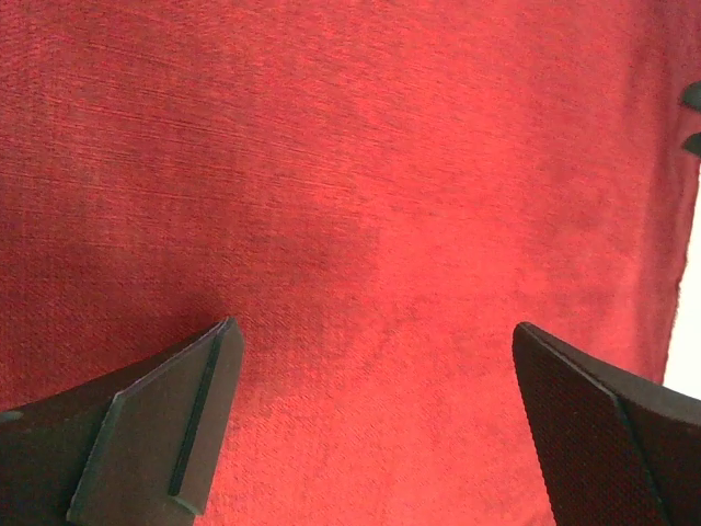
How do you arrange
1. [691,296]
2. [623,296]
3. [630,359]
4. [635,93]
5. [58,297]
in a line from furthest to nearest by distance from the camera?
[691,296] > [630,359] > [623,296] > [635,93] > [58,297]

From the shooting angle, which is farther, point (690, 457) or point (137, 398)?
point (137, 398)

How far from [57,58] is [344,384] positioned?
0.455 ft

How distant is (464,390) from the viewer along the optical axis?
23.5cm

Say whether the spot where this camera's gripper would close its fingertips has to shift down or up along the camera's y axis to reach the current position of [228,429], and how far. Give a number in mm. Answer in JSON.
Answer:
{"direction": "down", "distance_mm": 36}

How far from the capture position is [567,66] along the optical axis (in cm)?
24.8

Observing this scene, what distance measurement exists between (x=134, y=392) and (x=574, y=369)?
0.291ft

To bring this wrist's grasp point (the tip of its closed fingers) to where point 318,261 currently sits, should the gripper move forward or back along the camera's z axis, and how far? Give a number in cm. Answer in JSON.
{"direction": "forward", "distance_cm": 2.4}

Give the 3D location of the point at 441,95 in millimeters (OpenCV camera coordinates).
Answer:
(39, -70, 197)

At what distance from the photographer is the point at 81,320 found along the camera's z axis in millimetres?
131

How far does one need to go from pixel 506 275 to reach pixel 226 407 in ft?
0.527

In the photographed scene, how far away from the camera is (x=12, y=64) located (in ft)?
0.378

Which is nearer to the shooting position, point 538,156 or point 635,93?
point 538,156

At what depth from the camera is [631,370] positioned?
1.179ft

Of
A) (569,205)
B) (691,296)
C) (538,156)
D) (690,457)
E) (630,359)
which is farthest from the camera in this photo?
(691,296)

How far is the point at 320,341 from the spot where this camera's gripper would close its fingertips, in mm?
36

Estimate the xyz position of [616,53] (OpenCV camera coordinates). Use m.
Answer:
(0.161, -0.127, 0.275)

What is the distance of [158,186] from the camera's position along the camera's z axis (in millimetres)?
138

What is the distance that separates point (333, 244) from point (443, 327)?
0.245ft

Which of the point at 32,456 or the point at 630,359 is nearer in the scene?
the point at 32,456

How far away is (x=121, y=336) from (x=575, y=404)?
0.121 meters

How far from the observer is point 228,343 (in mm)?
139

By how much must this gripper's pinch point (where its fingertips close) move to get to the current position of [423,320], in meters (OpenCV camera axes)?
(0.025, 0.005, 0.061)

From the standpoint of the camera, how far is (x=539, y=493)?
0.299 metres

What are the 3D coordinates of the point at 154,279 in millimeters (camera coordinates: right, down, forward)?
(-57, 5, 141)

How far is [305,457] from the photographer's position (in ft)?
0.598

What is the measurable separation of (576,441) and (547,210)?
183 mm
